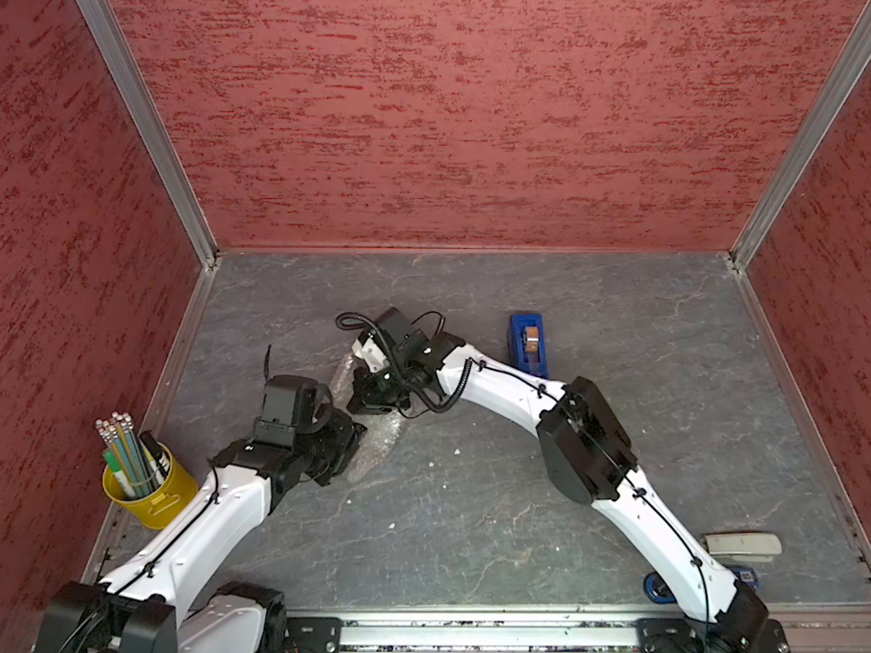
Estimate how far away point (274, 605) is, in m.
0.67
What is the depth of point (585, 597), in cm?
80.3
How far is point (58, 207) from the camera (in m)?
0.80
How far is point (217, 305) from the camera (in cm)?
115.1
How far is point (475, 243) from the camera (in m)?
1.25
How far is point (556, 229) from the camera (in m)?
1.22
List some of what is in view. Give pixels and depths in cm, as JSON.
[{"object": "clear bubble wrap sheet", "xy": [380, 430], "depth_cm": 93.6}, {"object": "bundle of pencils", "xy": [140, 466], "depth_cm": 80.4}, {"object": "blue tape dispenser", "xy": [529, 346], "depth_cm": 100.4}, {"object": "aluminium mounting rail", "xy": [376, 649], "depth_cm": 76.6}]
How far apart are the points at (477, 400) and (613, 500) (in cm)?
20.6
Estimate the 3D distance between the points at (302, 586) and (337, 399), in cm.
29.1
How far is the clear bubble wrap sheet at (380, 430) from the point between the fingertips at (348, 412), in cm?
7.2
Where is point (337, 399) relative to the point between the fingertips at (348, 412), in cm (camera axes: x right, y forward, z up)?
-1.9, -0.1, 2.2
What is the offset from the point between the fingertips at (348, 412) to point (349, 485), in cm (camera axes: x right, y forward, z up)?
1.7, -8.4, -10.0
